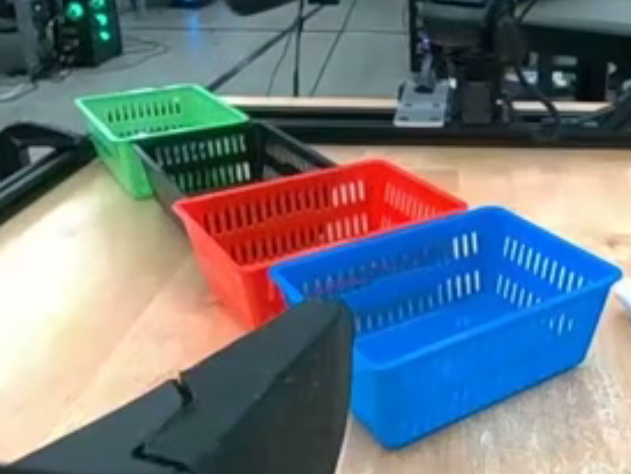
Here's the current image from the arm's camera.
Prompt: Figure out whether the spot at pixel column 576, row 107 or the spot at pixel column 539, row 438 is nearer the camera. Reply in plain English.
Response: Out of the spot at pixel column 539, row 438 and the spot at pixel column 576, row 107, closest to the camera is the spot at pixel column 539, row 438.

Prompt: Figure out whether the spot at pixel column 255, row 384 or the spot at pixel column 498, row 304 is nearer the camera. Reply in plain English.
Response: Out of the spot at pixel column 498, row 304 and the spot at pixel column 255, row 384, closest to the camera is the spot at pixel column 255, row 384.

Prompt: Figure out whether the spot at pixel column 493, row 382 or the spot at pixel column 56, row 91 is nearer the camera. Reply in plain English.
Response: Out of the spot at pixel column 56, row 91 and the spot at pixel column 493, row 382, closest to the camera is the spot at pixel column 493, row 382.

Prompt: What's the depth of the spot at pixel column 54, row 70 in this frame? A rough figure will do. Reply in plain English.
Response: The camera is separated from the spot at pixel column 54, row 70 by 420 cm.

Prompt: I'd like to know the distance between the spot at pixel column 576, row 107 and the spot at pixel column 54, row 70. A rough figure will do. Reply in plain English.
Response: In the real scene, the spot at pixel column 576, row 107 and the spot at pixel column 54, row 70 are separated by 386 cm, point to point.

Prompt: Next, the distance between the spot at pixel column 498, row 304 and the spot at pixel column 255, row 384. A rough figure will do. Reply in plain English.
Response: A straight line from the spot at pixel column 498, row 304 to the spot at pixel column 255, row 384 would be 38 cm long.

